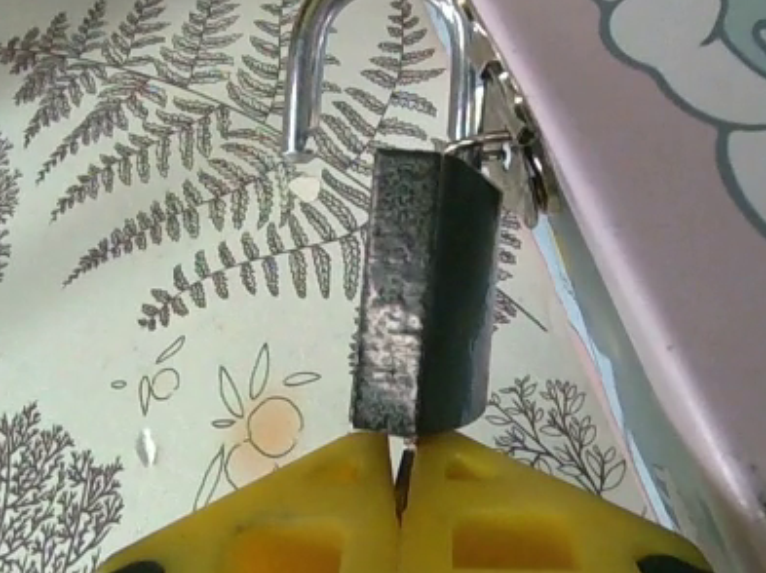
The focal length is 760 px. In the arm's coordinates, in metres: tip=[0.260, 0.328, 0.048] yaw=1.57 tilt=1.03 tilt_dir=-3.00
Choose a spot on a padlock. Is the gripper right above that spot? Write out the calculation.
Padlock: pixel (423, 295)
Where the gripper would land: (399, 476)
Error right in the picture ≈ 0.007 m
Error up in the picture ≈ 0.015 m
Picture right, in the arm's axes = (cos(yaw), sin(yaw)) = (cos(1.57), sin(1.57)) = (0.001, 1.000)
Picture up, in the arm's axes = (-sin(yaw), cos(yaw)) = (-1.000, 0.001)
Move = error right × picture right + error up × picture up = 0.007 × (0.001, 1.000) + 0.015 × (-1.000, 0.001) = (-0.015, 0.007) m
Target = tip + move = (0.260, 0.328) + (-0.015, 0.007) = (0.245, 0.335) m
Distance to move = √((-0.015)² + 0.007²) = 0.017 m
Lined up (within 0.02 m)? 0.017 < 0.02, so yes
